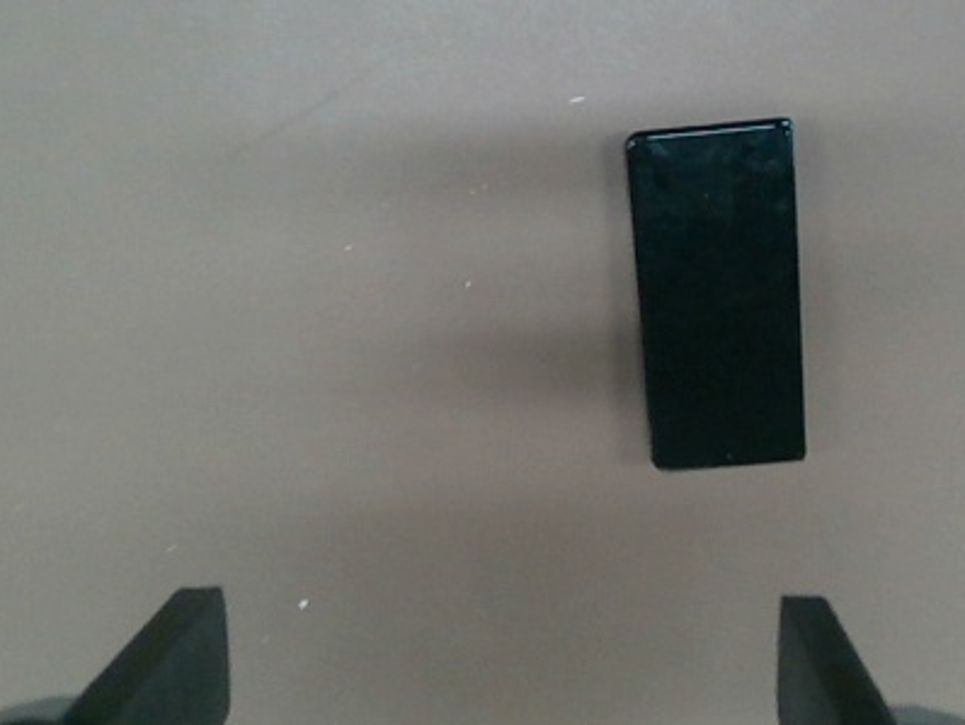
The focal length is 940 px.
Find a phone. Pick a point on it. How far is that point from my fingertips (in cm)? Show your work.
Where the fingertips would meet: at (511, 617), depth ≈ 16.4 cm
Phone: at (716, 212), depth ≈ 40.3 cm
Ahead = object depth − fingertip depth = 40.3 − 16.4 = 23.9 cm
Right of the fingertips ≈ 7.2 cm
Down from the fingertips ≈ -8.7 cm
Total distance = √(ahead² + right² + down²) = √(23.9² + 7.2² + (-8.7)²) = 26.4 cm
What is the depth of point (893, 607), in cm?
46.5
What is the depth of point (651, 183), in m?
0.40
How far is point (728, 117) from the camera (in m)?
0.40
